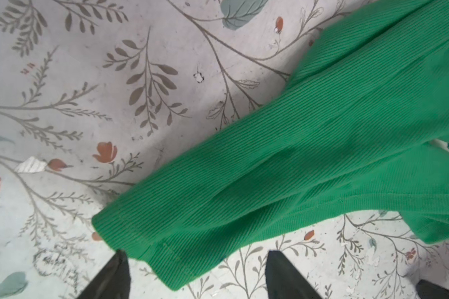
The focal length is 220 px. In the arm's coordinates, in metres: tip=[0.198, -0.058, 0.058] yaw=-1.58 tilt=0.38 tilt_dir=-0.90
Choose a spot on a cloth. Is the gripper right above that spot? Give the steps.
Cloth: pixel (425, 69)
Spot straight below the gripper: (181, 218)
Error right in the image ≈ 0.175 m
Error up in the image ≈ 0.080 m
Image right, in the arm's axes = (cos(yaw), sin(yaw)) = (cos(-1.58), sin(-1.58)) = (-0.009, -1.000)
Image up, in the arm's axes = (-sin(yaw), cos(yaw)) = (1.000, -0.009)
Move = error right × image right + error up × image up = 0.175 × (-0.009, -1.000) + 0.080 × (1.000, -0.009) = (0.078, -0.176) m
Goal = tip + move = (0.198, -0.058) + (0.078, -0.176) = (0.276, -0.234) m
Distance to move = √(0.078² + (-0.176)²) = 0.193 m
Lined up (within 0.02 m)? 0.193 ≥ 0.02, so no
